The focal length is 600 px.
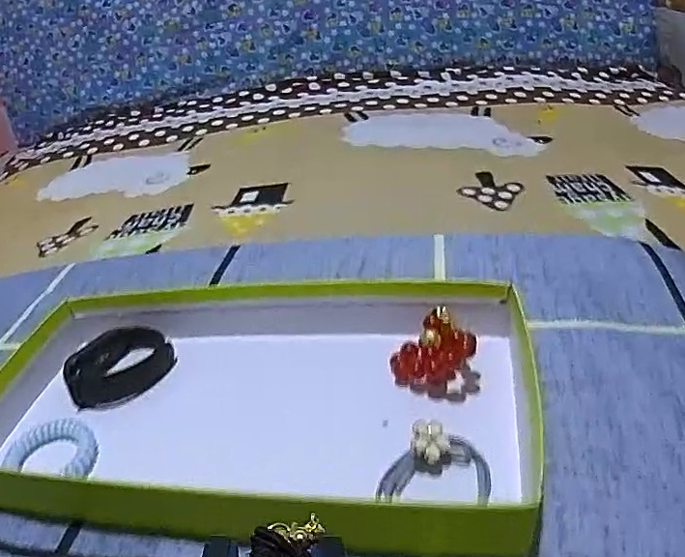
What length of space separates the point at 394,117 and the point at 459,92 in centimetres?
22.0

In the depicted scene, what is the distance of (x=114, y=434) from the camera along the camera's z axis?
0.922ft

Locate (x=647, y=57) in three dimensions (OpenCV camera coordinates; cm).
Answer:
(76.7, -58.8, 128.8)

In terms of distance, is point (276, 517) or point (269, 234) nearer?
point (276, 517)

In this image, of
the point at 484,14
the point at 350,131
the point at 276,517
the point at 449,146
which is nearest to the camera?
the point at 276,517

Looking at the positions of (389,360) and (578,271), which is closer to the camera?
(389,360)

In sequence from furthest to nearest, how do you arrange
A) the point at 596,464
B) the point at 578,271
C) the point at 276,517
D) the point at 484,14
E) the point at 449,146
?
the point at 484,14 → the point at 449,146 → the point at 578,271 → the point at 596,464 → the point at 276,517

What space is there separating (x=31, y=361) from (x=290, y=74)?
3.891 feet

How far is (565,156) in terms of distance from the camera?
2.678 ft

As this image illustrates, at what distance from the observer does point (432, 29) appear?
1.31 meters

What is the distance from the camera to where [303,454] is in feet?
0.84

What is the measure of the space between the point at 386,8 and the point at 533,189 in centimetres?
79.3

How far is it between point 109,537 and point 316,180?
25.21 inches

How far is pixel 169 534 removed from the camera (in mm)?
220

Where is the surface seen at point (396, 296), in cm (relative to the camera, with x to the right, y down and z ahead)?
(2.9, 0.9, 32.4)

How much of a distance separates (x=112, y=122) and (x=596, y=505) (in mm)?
1412

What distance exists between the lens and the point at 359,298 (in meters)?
0.33

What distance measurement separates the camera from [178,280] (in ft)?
1.40

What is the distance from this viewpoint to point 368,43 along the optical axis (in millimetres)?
1336

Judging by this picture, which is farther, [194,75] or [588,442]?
[194,75]

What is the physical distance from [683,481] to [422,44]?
1.28 meters

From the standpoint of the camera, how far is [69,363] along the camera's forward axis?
31.4cm

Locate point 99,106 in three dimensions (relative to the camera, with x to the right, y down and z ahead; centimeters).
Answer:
(-60.0, -46.5, 140.0)
